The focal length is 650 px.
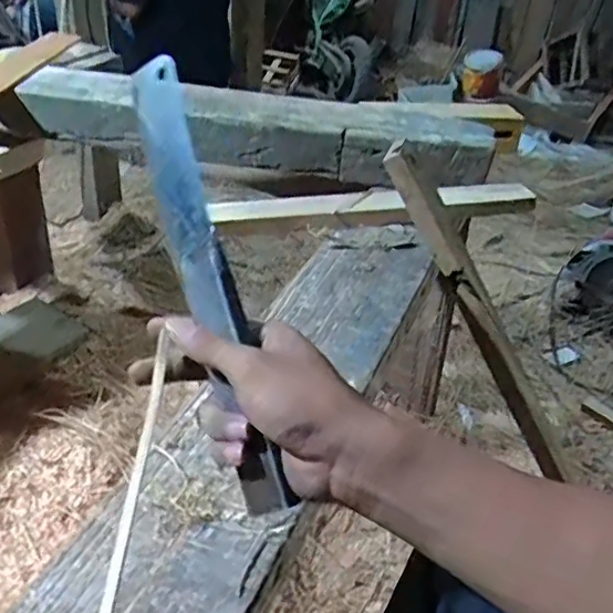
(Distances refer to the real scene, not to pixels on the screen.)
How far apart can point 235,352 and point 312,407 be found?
5.3 cm

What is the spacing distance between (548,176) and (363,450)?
2.558m

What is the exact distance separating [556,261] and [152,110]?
164.8 cm

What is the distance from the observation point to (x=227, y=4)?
6.829ft

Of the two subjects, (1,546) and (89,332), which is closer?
(1,546)

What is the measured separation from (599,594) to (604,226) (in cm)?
198.7

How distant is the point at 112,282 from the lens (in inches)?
59.18

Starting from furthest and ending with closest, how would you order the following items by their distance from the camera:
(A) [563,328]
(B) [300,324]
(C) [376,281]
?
(A) [563,328], (C) [376,281], (B) [300,324]

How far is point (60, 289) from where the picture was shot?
1489 mm

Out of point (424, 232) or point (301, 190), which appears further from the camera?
point (301, 190)

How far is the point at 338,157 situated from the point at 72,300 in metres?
0.812

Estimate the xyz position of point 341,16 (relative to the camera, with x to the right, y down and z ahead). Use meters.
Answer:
(0.146, -1.216, 2.711)

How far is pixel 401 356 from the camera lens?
1129 mm

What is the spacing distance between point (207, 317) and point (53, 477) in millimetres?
661

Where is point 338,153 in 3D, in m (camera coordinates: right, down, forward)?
(0.043, -0.209, 0.882)

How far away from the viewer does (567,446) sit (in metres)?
1.256

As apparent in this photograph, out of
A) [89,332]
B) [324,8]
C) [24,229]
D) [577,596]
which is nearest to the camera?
[577,596]

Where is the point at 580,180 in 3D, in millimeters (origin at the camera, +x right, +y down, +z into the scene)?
(1053, -483, 2490)

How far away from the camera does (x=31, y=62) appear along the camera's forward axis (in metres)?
0.907

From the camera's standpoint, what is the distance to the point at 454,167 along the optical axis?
89.2cm

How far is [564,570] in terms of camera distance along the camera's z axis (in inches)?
12.62

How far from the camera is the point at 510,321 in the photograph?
164.6cm
